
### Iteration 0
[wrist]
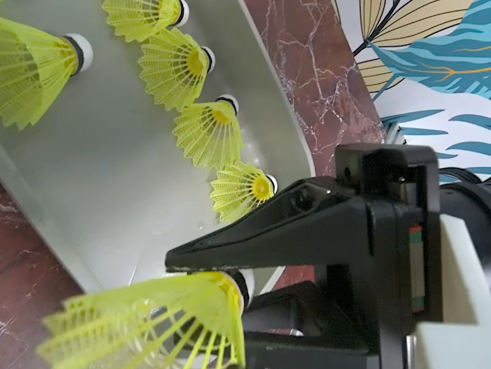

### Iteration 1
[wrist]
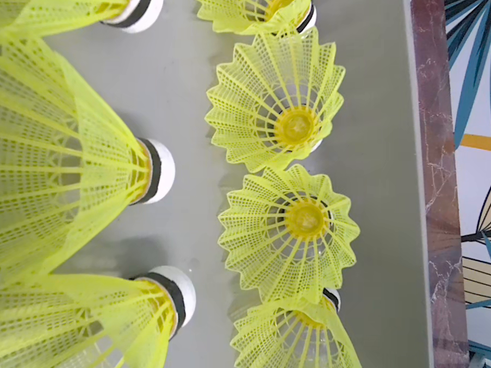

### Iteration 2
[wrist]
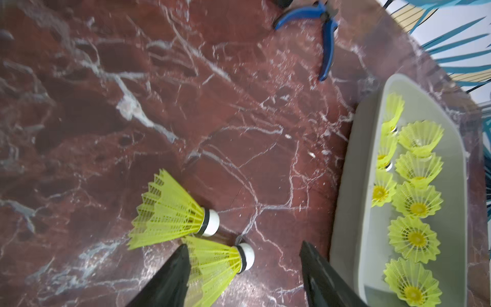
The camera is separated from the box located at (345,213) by 24.2 cm.
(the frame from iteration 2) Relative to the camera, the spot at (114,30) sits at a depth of 18.7 cm.
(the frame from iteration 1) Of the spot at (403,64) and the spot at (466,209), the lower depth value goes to the spot at (403,64).
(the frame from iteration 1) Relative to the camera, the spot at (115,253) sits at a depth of 14.7 cm.
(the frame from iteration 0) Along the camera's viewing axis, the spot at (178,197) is 33.7 cm out.
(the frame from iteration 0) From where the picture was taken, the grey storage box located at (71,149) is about 27.4 cm away.
